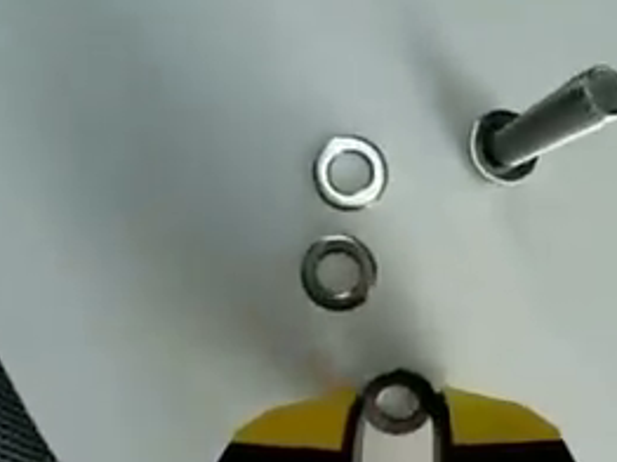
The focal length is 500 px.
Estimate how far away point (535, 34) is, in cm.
14.3
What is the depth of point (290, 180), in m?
0.131
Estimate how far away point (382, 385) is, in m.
0.124
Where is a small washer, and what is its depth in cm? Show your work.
Pixel: (345, 144)
Endpoints: (314, 173), (387, 173)
Size in pixels = 387 - 314 = 73 px
Physical size ≈ 1.9 cm
Depth = focal length × physical size / size in pixels = 500 × 1.9 / 73 = 13.0 cm
